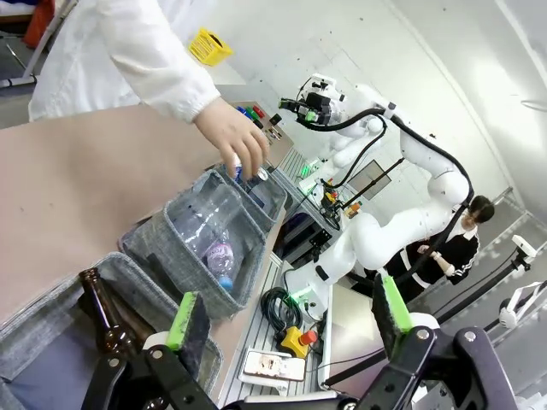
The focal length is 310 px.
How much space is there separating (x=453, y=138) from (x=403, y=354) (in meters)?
3.573

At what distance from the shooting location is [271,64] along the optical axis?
9.894 feet

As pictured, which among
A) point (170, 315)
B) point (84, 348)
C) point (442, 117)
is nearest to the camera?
point (84, 348)

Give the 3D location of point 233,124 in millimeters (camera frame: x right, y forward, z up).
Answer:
(-65, 493, 140)

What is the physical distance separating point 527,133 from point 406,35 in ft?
5.073

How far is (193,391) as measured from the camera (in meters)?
0.081

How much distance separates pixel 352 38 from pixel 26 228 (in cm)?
320.2

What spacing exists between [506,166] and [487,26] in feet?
6.053

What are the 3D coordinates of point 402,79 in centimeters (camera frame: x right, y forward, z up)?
(134.0, 282.4, 135.3)

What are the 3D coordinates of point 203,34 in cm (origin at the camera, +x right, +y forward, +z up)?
(-48.0, 186.8, 120.7)

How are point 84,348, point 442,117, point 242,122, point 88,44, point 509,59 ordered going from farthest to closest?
point 442,117 > point 509,59 > point 88,44 > point 242,122 > point 84,348

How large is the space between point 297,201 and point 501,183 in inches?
109.24

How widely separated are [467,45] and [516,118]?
0.800 m

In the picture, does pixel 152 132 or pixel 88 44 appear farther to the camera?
pixel 152 132

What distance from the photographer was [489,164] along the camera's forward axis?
117.22 inches

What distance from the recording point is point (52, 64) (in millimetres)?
563

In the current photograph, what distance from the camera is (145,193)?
625mm

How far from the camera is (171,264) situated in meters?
0.464

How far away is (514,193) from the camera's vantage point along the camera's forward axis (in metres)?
2.988

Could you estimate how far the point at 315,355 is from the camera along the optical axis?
961mm

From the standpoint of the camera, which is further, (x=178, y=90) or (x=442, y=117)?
(x=442, y=117)

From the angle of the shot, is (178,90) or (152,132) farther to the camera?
(152,132)

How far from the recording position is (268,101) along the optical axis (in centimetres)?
320.0
